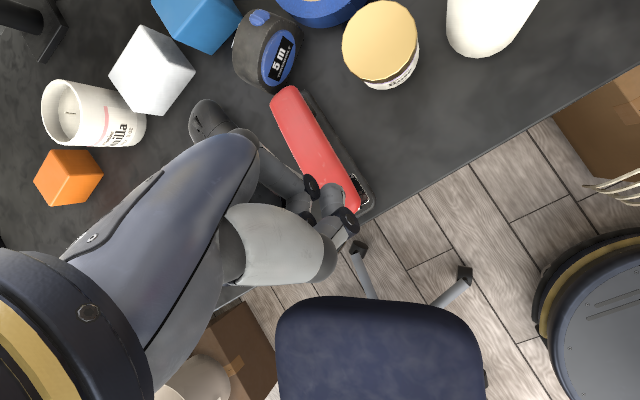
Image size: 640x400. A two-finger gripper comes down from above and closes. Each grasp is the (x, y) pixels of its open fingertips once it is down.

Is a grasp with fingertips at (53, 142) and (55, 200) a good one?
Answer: No

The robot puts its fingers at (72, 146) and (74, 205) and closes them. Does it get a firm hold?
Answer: Yes

